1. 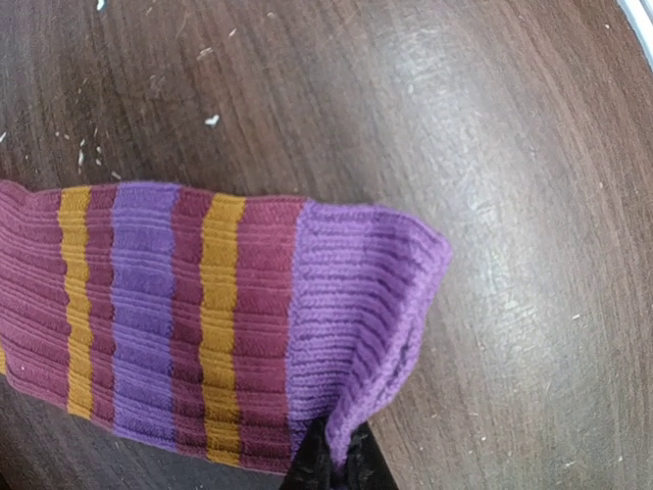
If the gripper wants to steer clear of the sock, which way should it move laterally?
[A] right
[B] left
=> A
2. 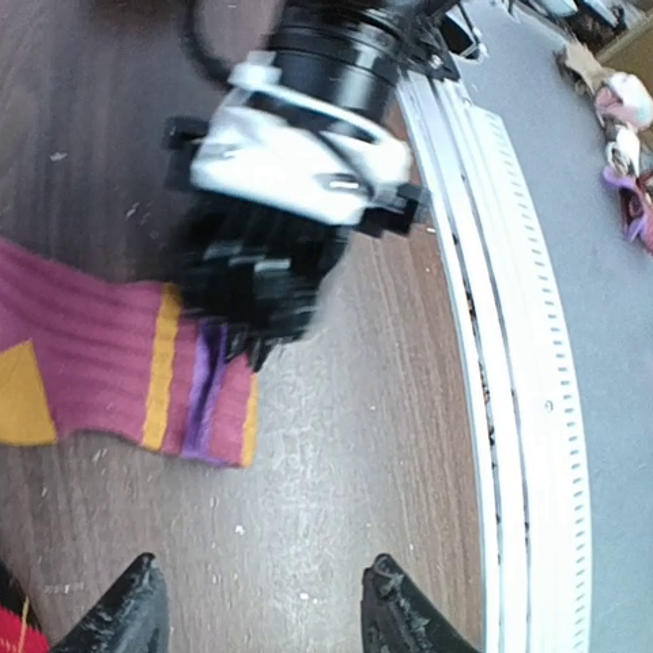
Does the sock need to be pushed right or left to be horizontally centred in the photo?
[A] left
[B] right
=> B
